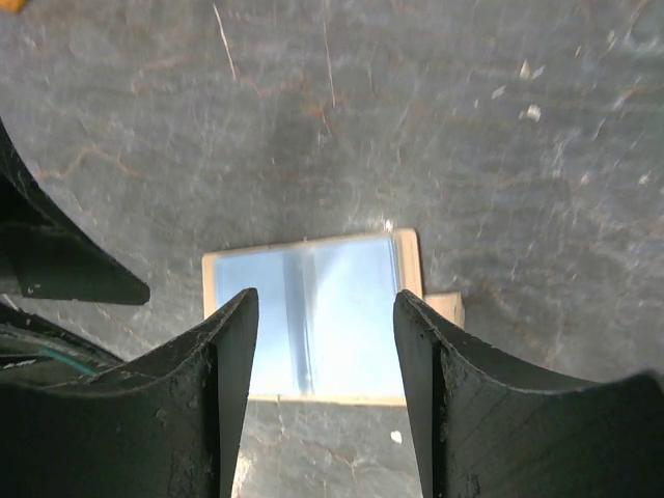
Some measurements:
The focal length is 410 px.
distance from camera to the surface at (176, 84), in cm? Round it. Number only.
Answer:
33
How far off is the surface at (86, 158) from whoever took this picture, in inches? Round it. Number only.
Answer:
15
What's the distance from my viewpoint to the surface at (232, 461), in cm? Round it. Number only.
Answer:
11
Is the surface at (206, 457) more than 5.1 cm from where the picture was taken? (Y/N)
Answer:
Y
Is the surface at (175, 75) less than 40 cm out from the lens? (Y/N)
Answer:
Y
